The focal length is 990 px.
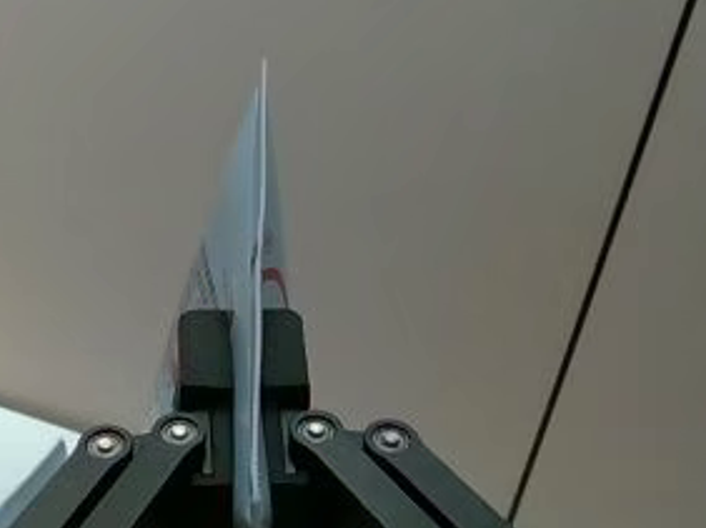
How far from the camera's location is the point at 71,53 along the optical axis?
0.483m

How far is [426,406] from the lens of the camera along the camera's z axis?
0.542 m

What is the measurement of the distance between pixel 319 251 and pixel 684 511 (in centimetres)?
23.1

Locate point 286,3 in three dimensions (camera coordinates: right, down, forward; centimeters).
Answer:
(-3.1, -12.0, 45.0)

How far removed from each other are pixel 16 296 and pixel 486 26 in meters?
0.317

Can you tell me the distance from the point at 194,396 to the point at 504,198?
34.1 cm

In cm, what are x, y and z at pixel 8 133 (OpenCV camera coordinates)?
(-18.7, -7.1, 51.3)

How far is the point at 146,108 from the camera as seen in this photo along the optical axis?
49.1 cm

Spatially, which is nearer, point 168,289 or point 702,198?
point 702,198

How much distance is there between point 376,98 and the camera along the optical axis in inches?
18.29

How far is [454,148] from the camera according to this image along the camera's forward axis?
470 millimetres

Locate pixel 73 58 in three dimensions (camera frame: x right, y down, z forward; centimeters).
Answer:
(-14.2, -10.5, 48.4)

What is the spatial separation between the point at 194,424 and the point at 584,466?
1.394 feet

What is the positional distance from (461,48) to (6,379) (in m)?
0.363

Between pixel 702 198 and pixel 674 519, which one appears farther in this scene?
pixel 674 519

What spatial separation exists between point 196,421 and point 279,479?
15 millimetres

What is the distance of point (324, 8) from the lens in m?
0.448

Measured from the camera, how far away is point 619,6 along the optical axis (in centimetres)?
42.4

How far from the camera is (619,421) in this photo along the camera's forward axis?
20.56 inches

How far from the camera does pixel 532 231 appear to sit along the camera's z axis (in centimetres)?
48.4
